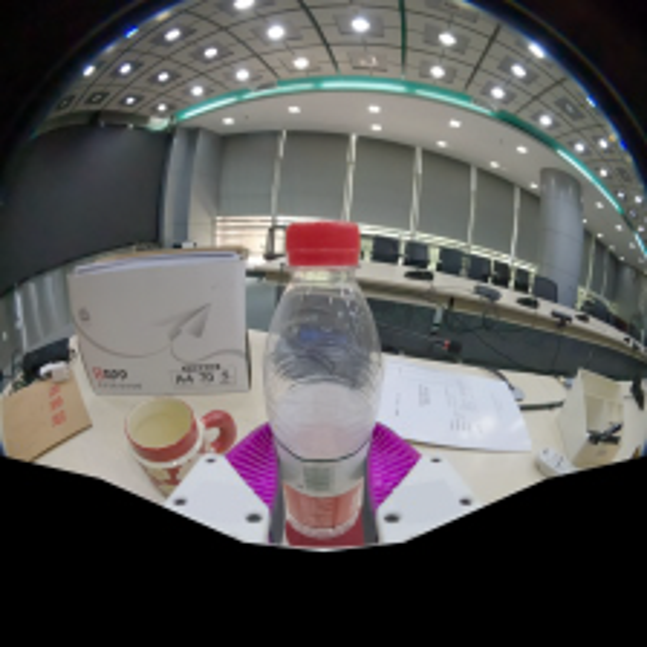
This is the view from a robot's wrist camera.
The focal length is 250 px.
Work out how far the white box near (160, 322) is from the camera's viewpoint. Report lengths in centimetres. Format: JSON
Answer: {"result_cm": 29.5}
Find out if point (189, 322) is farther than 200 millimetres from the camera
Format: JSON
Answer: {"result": true}
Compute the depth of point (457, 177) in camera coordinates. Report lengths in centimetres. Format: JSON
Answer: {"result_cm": 386.6}
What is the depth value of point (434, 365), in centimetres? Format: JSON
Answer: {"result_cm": 51.0}
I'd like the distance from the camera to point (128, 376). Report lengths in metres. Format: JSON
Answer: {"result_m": 0.302}
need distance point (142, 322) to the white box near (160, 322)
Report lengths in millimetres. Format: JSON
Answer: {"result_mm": 29}
